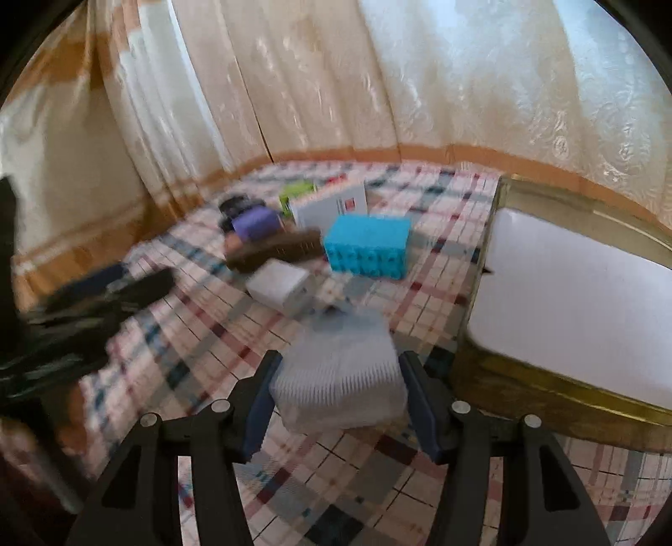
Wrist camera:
I need to know which of the long bar at (277, 250) and the small box at (279, 286) is farther from the camera. Answer in a sentence.
It would be the long bar.
I need to know which of the studded block at (368, 248) and the ridged box at (336, 378) is farther from the camera. Answer in a sentence.
It would be the studded block.
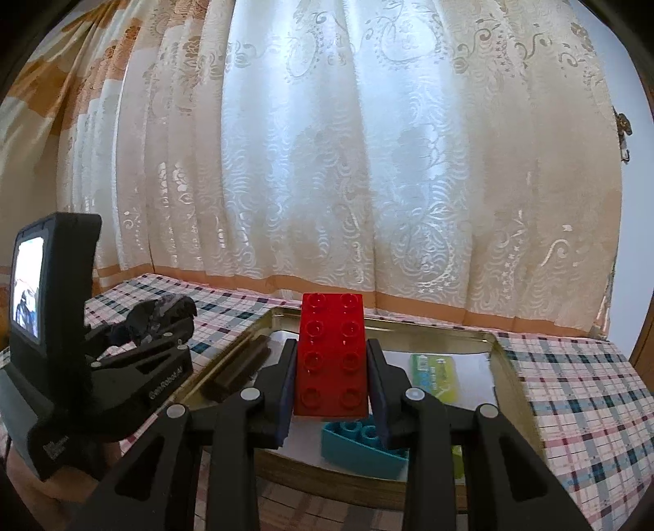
I need to know which of the red brick at (332, 355) and the hair clip at (157, 317) is farther from the camera. Answer in a sentence.
It would be the hair clip.
I need to know which of the point at (442, 416) and the point at (376, 379) is farther from the camera. Answer in a sentence.
It would be the point at (376, 379).
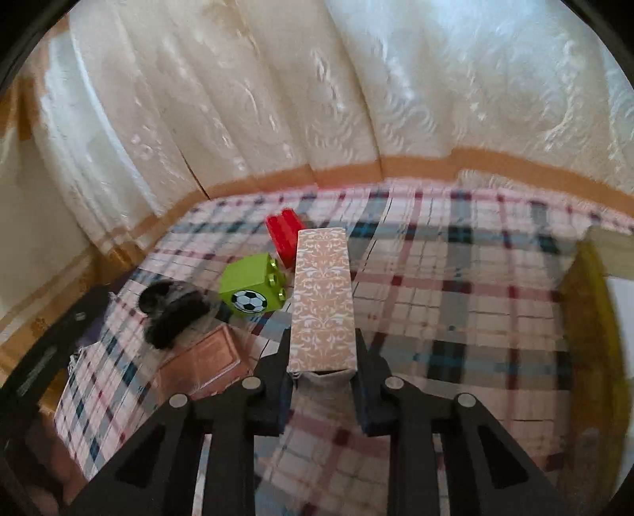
I need to know which of the green football-print toy block at (253, 289) and the long beige floral-patterned cardboard box at (323, 301) is farther from the camera. Answer in a sentence.
It would be the green football-print toy block.
I need to know which of the point at (341, 145) and the plaid tablecloth at (455, 317) is farther from the camera. Answer in a sentence.
It would be the point at (341, 145).
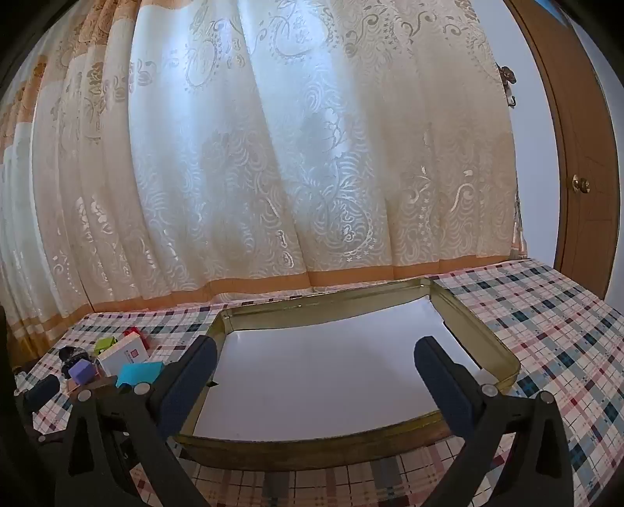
I need to know which of the blue brick at (138, 372) and the gold tin at (312, 450) is farther from the camera. Answer in a sentence.
It would be the blue brick.
